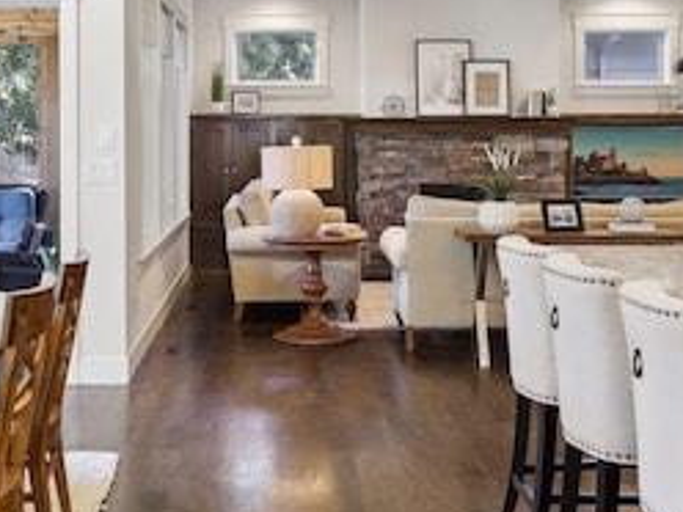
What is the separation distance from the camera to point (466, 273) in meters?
6.21

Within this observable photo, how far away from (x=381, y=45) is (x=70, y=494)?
7031mm

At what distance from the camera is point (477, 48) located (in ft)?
32.3

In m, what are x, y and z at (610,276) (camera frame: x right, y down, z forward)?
(0.62, 0.04, 2.46)

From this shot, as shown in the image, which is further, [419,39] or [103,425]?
[419,39]

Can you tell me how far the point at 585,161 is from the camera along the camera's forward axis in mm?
10154

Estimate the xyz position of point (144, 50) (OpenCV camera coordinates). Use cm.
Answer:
(-121, -126, 619)

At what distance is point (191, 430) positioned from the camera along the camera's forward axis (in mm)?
4441

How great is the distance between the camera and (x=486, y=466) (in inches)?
160

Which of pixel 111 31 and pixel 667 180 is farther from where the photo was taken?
pixel 667 180

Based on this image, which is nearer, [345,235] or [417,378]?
[417,378]

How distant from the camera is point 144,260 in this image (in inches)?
239

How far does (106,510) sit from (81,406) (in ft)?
4.46

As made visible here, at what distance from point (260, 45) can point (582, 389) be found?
787 cm

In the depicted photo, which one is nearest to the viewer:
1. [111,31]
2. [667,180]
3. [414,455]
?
[414,455]

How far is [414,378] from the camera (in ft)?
17.9

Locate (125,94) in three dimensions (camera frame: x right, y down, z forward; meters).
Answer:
(-1.10, -0.82, 5.12)

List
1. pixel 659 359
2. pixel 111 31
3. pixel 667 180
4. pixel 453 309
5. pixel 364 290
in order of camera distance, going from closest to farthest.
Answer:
1. pixel 659 359
2. pixel 111 31
3. pixel 453 309
4. pixel 364 290
5. pixel 667 180

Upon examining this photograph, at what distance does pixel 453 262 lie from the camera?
20.4ft

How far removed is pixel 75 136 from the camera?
16.7 ft

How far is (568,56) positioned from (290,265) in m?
4.56

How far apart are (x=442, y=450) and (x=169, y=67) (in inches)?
186

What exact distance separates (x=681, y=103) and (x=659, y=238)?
14.6 feet
